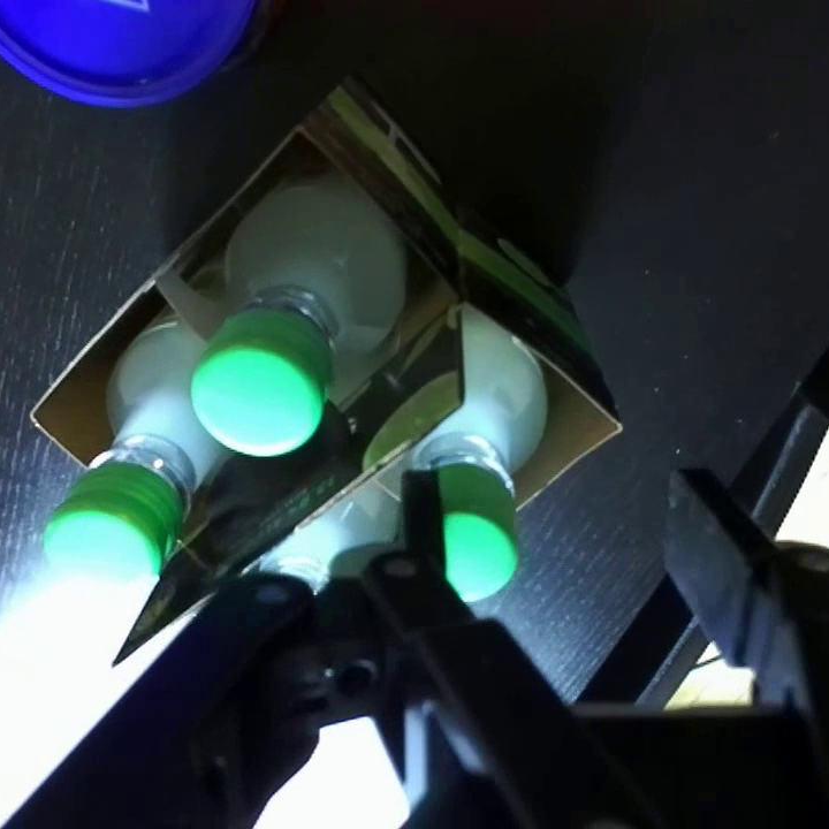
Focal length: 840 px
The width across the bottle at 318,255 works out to 1.6 inches.
